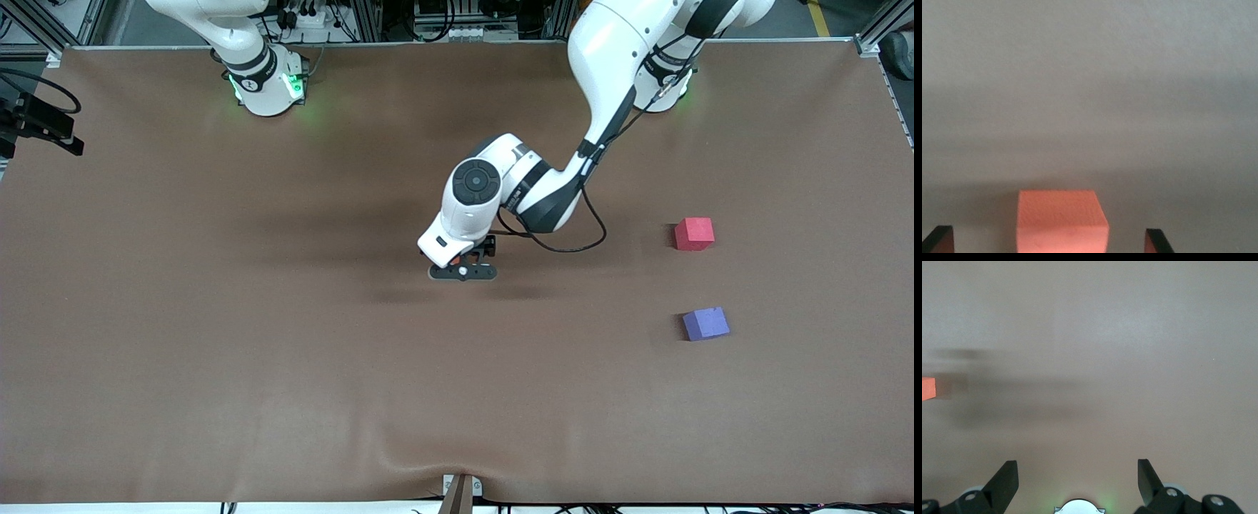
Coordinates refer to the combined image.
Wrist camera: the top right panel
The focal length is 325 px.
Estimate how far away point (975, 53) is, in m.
0.231
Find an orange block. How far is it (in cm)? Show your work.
Pixel: (1060, 250)
Endpoints: (1016, 250), (1105, 252)
Span in the image = √((1105 - 1016)² + (252 - 250)²) = 89 px
Real span ≈ 5.6 cm
Depth = focal length × real span / span in the image = 325 × 5.6 / 89 = 20.4 cm
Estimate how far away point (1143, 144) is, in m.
0.257
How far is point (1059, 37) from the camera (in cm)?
23.5
